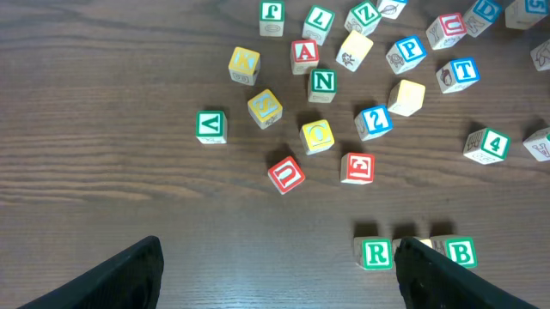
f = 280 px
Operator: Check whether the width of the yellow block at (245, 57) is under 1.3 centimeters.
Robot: no
